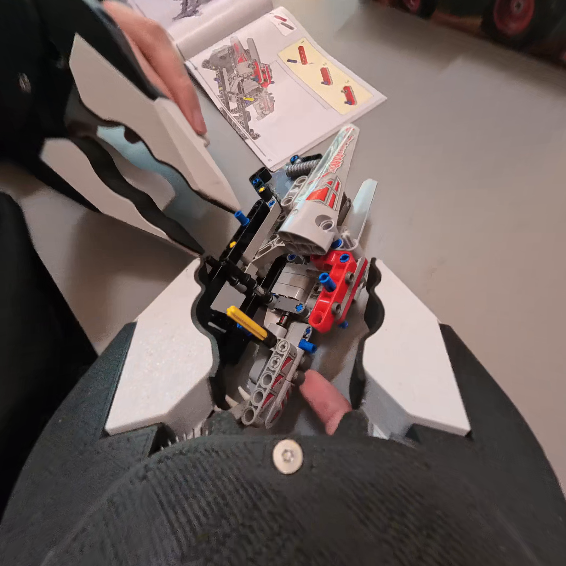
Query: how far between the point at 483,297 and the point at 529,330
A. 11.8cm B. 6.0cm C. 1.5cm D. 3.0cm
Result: D
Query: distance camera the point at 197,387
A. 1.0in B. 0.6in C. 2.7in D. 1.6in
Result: C
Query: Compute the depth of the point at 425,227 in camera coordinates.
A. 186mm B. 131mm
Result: A
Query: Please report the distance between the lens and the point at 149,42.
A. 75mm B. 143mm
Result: B
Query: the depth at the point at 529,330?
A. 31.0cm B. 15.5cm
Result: B
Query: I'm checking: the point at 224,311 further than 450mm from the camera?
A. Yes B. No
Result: B
